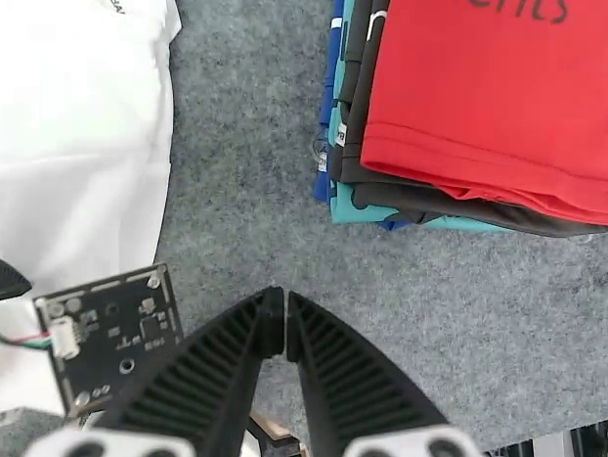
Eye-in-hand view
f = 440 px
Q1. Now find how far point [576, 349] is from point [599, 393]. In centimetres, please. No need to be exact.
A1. ~4 centimetres

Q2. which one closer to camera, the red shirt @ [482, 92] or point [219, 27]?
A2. The red shirt @ [482, 92] is closer to the camera.

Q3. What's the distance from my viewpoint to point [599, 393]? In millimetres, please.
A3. It's roughly 294 millimetres from the lens.

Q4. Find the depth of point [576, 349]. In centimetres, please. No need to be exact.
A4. About 29 centimetres.

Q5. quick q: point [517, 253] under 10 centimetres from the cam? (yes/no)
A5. No

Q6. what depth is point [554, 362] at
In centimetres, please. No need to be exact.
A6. The depth is 29 centimetres.

